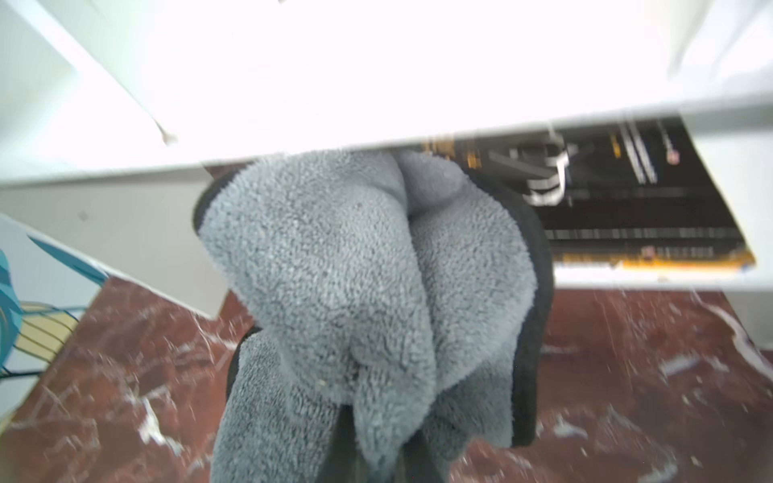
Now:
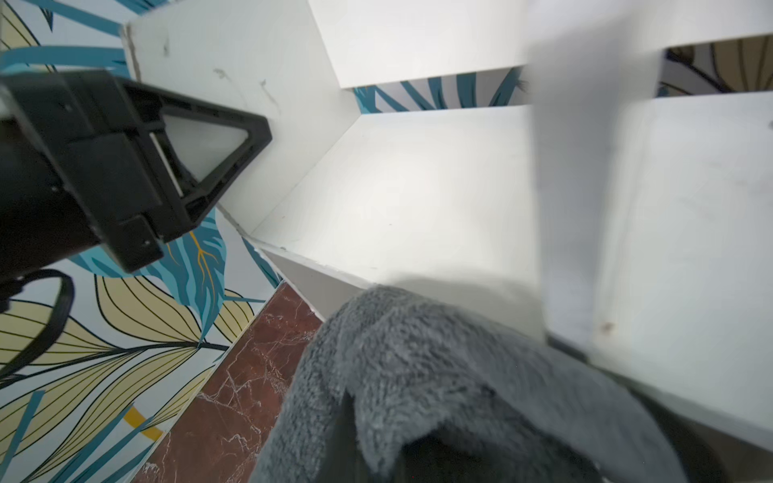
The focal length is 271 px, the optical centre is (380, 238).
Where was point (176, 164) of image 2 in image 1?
out of view
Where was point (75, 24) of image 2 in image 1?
out of view
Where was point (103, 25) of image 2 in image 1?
out of view
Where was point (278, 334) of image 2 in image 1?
[108, 326]
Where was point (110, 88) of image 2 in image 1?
moved
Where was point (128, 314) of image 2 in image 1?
out of view
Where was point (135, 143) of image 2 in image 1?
out of view
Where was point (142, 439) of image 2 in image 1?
out of view
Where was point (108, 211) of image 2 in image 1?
out of view
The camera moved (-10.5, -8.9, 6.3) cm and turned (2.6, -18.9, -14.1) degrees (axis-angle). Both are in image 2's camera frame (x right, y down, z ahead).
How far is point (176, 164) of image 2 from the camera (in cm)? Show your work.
Match in image 1: out of view, so can't triangulate
Depth ≈ 13.5 cm
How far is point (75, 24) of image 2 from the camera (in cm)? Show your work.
Match in image 1: out of view, so can't triangulate
Depth ≈ 29.7 cm
